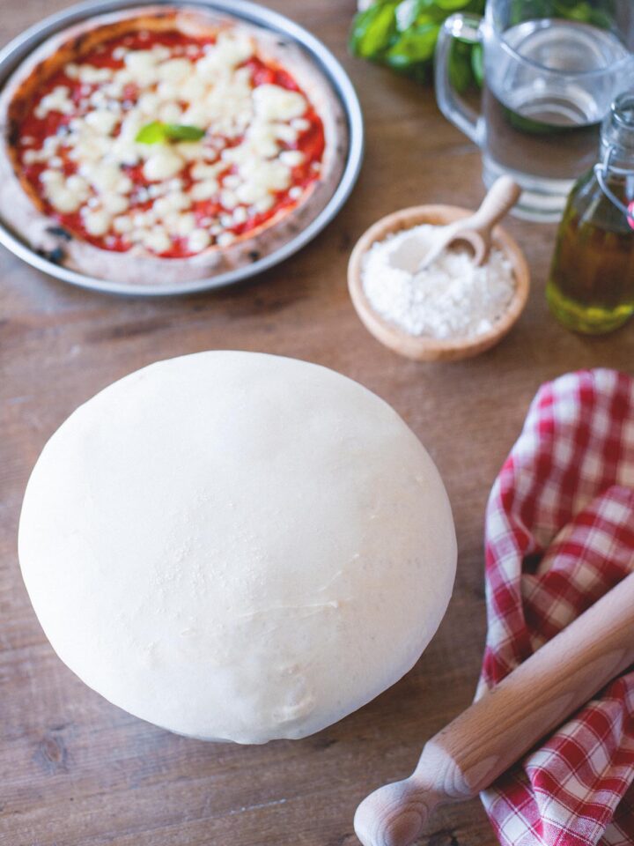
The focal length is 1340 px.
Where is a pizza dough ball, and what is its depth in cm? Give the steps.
Position in the image: (238, 545)
Endpoints: (19, 528), (453, 567)
Size in pixels = sqrt((453 - 19)^2 + (567 - 528)^2) = 436 px
Physical size ≈ 25.0 cm
Distance from the camera = focal length * physical size / size in pixels = 1340 * 25.0 / 436 = 76.8 cm
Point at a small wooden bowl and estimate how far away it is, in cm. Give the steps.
Position in the image: (427, 343)
Endpoints: (350, 258), (517, 318)
Size in pixels = sqrt((517 - 350)^2 + (318 - 258)^2) = 177 px
Physical size ≈ 12.6 cm
Distance from the camera = focal length * physical size / size in pixels = 1340 * 12.6 / 177 = 95.4 cm
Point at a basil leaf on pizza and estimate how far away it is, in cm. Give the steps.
Position in the image: (168, 132)
Endpoints: (136, 135), (204, 131)
Size in pixels = sqrt((204 - 136)^2 + (135 - 131)^2) = 68 px
Physical size ≈ 5.3 cm
Distance from the camera = focal length * physical size / size in pixels = 1340 * 5.3 / 68 = 104.4 cm
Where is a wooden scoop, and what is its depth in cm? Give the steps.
Position in the image: (476, 223)
Endpoints: (419, 270), (518, 185)
Size in pixels = sqrt((518 - 419)^2 + (270 - 185)^2) = 130 px
Physical size ≈ 9.2 cm
Distance from the camera = focal length * physical size / size in pixels = 1340 * 9.2 / 130 = 94.8 cm
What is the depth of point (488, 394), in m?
0.97
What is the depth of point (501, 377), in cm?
98.2
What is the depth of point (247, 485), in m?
0.78
